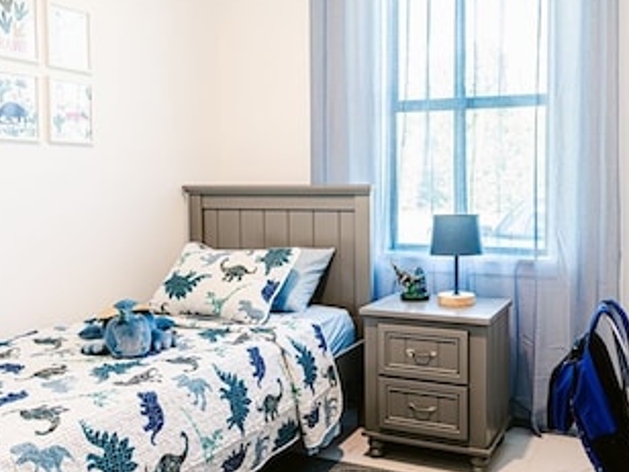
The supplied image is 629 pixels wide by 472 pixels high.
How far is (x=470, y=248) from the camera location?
2.62 m

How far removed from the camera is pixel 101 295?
10.0ft

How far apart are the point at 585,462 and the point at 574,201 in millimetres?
1137

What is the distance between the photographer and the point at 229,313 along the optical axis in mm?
2770

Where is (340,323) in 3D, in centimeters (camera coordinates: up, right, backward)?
(-41, 14, -291)

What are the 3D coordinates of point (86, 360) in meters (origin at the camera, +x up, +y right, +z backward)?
(-0.43, -0.76, -2.27)

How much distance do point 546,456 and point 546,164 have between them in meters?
1.30

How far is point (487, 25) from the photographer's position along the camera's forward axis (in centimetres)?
281

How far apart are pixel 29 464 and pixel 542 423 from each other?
215 cm

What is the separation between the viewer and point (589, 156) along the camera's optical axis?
2.61 meters

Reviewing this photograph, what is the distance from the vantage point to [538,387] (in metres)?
2.78

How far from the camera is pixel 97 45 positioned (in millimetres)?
2957

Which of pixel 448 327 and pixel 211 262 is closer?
pixel 448 327

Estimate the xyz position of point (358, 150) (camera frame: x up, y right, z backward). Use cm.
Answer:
(44, 24, -316)

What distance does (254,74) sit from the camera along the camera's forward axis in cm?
357

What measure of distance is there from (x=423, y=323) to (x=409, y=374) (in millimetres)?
233

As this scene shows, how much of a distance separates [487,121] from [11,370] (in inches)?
84.5

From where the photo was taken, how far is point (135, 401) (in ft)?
6.05

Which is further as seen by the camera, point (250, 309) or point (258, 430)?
point (250, 309)

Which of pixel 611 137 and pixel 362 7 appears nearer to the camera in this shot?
pixel 611 137

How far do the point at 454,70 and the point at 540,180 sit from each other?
2.23 feet
